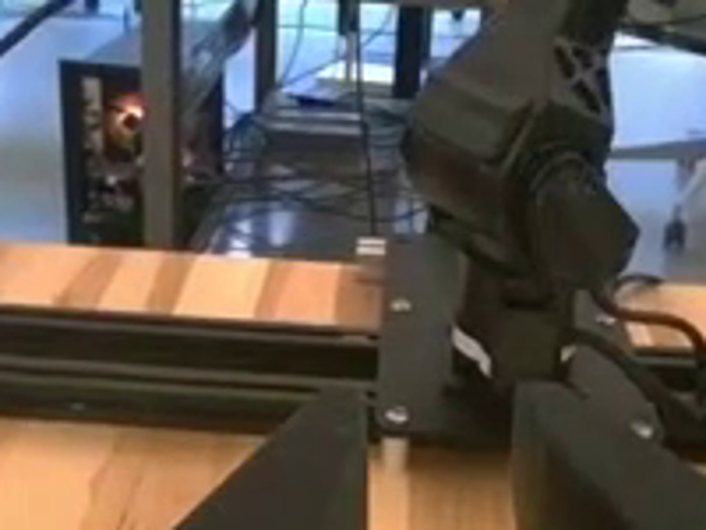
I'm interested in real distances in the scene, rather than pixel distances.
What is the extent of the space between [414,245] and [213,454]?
200mm

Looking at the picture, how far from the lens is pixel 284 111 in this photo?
112.81 inches

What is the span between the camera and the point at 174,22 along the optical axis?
1.733 meters

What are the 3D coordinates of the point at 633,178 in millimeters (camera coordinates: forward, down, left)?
(3272, -249, -801)

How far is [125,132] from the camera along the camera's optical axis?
233.8 centimetres

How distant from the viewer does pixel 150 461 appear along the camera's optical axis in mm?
507

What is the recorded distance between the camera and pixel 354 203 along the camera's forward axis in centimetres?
241.5

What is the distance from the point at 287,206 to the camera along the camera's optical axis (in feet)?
7.795

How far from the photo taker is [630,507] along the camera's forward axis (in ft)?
0.257

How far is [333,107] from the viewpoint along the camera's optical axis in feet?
9.557

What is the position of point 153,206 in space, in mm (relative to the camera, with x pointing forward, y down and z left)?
(1868, -96, 326)

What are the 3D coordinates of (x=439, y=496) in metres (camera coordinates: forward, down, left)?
(0.492, 0.098, -0.037)

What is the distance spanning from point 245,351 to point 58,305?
0.127 meters

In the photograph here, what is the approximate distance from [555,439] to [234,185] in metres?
2.392

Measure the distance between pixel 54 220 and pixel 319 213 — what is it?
2.547 feet

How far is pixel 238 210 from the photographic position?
2.345m
